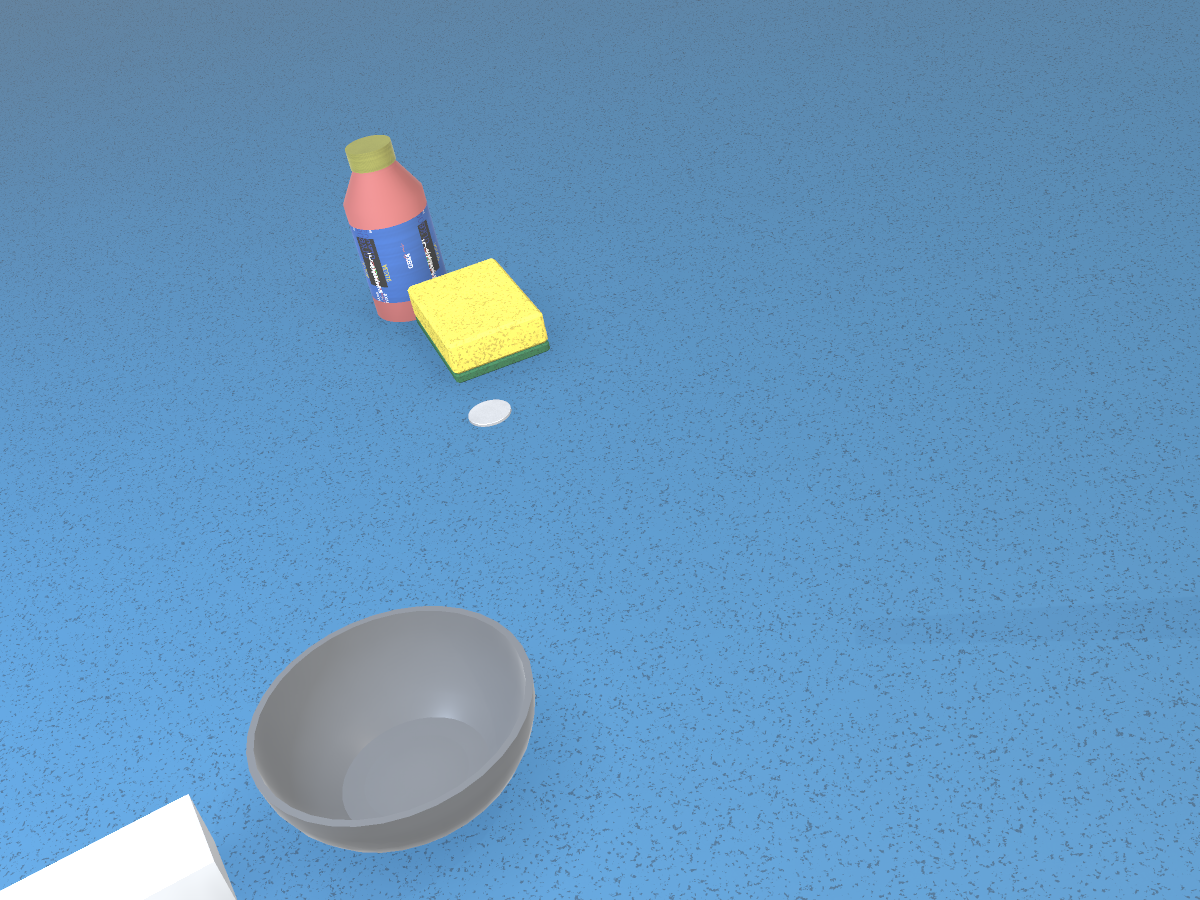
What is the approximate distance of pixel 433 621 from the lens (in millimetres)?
557

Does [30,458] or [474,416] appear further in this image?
[30,458]

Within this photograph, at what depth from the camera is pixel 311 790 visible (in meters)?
0.526

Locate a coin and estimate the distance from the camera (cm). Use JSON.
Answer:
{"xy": [489, 413], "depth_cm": 75.7}

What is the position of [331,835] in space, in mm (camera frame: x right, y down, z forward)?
(-98, 141, 472)

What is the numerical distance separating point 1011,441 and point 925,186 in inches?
12.06

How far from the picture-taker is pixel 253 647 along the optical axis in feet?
2.055

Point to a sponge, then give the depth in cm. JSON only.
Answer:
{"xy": [478, 320], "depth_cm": 79.8}

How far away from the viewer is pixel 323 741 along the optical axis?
54.5 cm

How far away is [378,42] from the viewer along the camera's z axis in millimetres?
1421

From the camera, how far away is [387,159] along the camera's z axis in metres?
0.825

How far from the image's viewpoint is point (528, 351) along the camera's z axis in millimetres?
801

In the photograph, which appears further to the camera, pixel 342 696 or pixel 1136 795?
pixel 342 696

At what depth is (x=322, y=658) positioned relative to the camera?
55.1cm

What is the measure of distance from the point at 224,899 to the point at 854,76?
848 millimetres

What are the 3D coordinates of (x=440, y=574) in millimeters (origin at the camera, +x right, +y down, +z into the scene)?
(-80, 62, 646)

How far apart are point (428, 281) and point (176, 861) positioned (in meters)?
0.458

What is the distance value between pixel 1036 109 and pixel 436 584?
0.616m

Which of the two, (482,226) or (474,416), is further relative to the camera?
(482,226)
